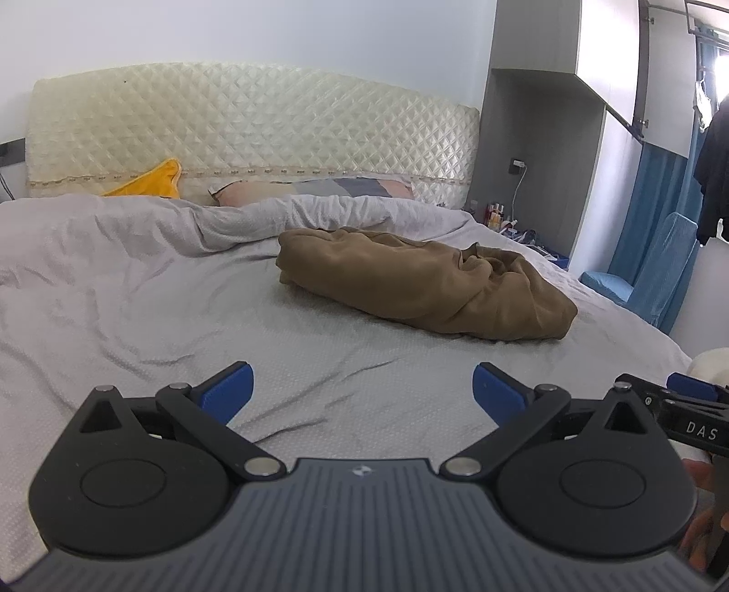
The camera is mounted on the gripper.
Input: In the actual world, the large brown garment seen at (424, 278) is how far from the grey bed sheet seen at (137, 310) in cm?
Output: 50.1 centimetres
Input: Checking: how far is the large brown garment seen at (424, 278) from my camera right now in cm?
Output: 55.3 centimetres
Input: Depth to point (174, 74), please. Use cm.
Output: 80.2 centimetres
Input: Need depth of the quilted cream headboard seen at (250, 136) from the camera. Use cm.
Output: 100.7 centimetres
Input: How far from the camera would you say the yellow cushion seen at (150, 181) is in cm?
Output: 82.6 centimetres
